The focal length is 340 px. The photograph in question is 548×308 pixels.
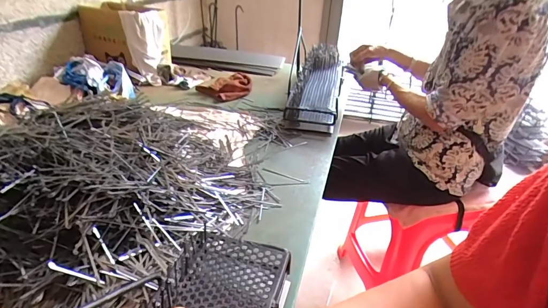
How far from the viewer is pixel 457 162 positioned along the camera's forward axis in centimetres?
88.2

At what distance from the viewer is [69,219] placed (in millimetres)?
549

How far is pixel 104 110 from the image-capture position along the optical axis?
76.5cm

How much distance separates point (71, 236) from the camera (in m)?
0.55

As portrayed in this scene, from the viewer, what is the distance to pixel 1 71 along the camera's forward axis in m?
1.13

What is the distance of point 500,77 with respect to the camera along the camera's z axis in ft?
2.49

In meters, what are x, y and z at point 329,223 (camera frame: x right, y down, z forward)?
(0.255, 0.316, 1.542)

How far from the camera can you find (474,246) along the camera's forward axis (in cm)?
29.7

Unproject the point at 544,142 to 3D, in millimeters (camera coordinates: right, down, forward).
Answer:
(1694, -72, 2120)

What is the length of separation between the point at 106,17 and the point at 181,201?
100.2 cm

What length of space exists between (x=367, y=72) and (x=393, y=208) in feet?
1.53

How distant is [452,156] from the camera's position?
0.88 meters

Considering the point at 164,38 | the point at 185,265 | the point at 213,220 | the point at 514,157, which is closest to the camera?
the point at 185,265

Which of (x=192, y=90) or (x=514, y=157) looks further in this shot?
(x=514, y=157)

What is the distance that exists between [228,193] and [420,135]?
573mm

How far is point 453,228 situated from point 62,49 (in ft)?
5.00

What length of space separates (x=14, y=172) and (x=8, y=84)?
0.79 m

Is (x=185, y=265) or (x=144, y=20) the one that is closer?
(x=185, y=265)

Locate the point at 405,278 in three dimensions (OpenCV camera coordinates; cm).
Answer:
(13.6, 12.8, 34.8)

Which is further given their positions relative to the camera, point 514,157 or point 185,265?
point 514,157

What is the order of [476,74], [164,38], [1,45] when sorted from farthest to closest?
[164,38]
[1,45]
[476,74]

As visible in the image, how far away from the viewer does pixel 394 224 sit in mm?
1075

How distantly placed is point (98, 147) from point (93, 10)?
91.4cm
